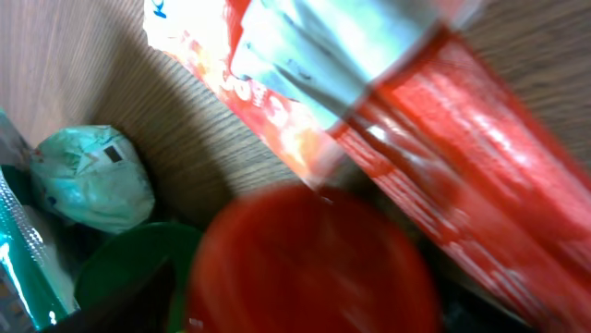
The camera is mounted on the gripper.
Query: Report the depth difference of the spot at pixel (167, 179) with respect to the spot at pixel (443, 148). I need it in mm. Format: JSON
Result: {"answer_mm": 124}
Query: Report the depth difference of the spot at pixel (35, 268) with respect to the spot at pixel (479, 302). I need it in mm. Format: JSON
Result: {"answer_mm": 46}
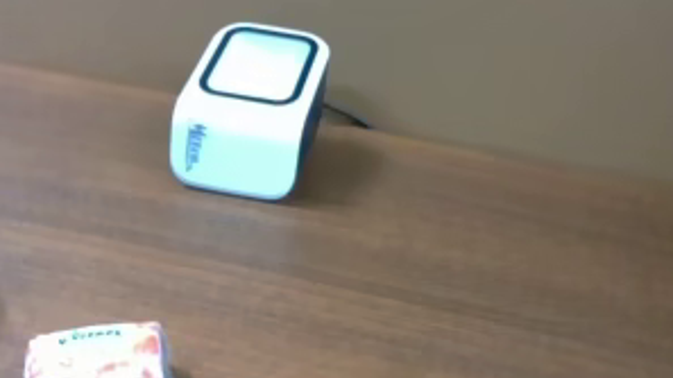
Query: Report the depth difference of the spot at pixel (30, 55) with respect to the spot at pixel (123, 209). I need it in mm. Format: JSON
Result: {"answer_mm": 200}
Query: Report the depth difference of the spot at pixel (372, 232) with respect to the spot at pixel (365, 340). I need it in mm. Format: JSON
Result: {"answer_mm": 99}
